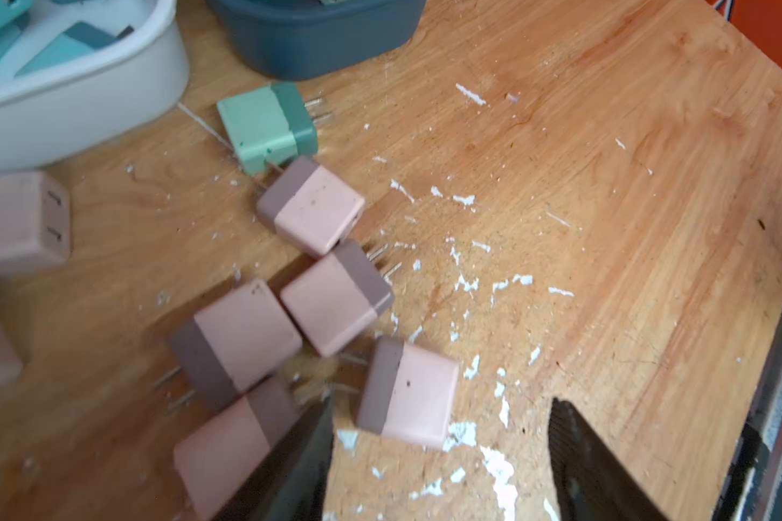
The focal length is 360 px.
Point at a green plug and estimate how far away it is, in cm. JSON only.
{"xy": [270, 127], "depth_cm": 20.9}
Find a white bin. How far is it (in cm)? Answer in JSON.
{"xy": [48, 125], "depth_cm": 16.8}
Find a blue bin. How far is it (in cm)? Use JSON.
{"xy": [296, 37], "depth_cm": 21.1}
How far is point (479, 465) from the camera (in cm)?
19.6
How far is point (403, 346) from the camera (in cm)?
18.2
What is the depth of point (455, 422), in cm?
20.0
